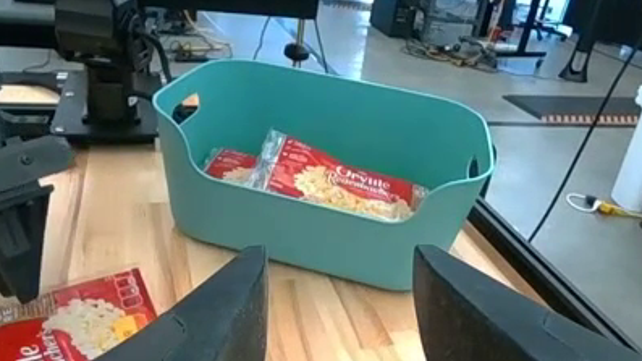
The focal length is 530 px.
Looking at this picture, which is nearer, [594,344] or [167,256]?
[594,344]

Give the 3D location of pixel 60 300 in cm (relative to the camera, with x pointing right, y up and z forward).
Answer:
(-18.7, -8.6, 36.8)

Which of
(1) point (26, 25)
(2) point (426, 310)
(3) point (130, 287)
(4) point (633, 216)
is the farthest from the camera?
(4) point (633, 216)

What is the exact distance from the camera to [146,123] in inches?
23.30

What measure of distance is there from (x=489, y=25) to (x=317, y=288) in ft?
14.079

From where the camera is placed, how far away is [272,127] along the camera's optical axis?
1.848ft

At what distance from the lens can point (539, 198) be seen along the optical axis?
2404 millimetres

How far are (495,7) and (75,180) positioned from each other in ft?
13.801

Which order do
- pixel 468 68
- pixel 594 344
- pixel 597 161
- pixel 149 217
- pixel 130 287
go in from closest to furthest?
pixel 594 344 → pixel 130 287 → pixel 149 217 → pixel 597 161 → pixel 468 68

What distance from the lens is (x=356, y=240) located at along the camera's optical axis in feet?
1.319

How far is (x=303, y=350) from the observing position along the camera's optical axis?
1.198ft

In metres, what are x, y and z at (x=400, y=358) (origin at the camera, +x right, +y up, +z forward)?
(0.055, -0.126, 0.374)

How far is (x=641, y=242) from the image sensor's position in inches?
85.98

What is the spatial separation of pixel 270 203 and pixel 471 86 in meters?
3.584

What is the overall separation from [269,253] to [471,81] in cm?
364.9

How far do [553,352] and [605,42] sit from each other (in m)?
5.608

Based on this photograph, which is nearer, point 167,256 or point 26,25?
point 167,256

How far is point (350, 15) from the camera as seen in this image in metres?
5.156

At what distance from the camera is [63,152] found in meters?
0.301

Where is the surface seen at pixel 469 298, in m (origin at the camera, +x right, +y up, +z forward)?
(0.022, -0.018, 0.080)

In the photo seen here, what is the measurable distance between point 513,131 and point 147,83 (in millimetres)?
2792

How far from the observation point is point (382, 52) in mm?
4201
